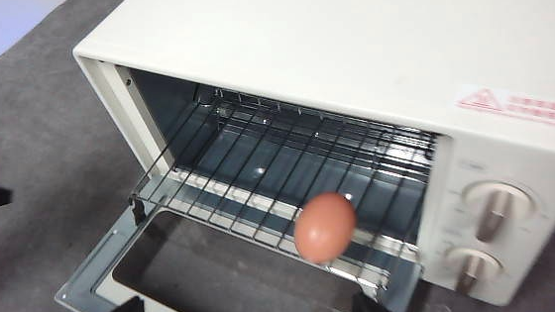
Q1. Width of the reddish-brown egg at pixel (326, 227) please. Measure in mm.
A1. Approximately 48mm.

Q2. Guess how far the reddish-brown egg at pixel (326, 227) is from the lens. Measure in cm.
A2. The depth is 34.1cm.

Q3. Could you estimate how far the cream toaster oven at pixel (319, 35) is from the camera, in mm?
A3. Maybe 304mm.

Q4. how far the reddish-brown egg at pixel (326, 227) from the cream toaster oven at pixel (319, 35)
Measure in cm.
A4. Looks like 13.8cm.

